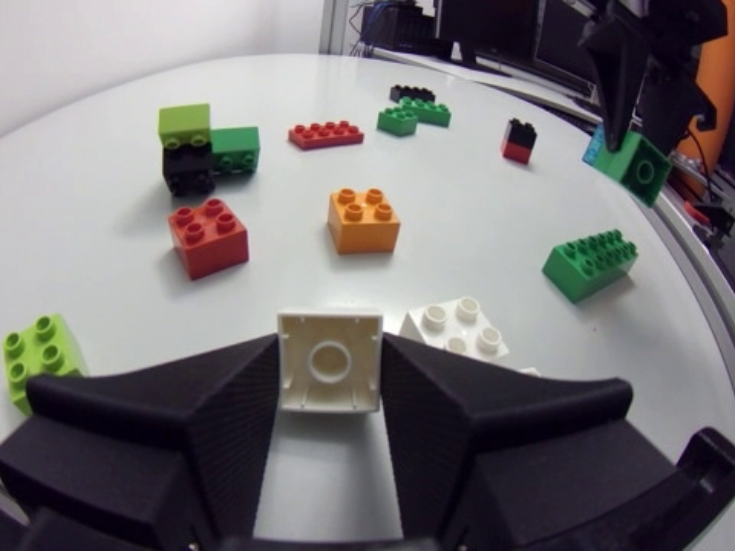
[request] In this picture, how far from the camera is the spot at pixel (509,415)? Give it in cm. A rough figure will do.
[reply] 4 cm
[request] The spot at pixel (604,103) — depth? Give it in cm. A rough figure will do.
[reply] 17 cm
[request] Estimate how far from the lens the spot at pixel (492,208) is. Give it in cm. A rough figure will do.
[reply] 25 cm
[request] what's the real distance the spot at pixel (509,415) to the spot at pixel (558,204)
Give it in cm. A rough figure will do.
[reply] 30 cm
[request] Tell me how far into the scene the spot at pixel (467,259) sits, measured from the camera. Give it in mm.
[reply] 196 mm
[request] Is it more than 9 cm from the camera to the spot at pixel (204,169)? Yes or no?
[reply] yes
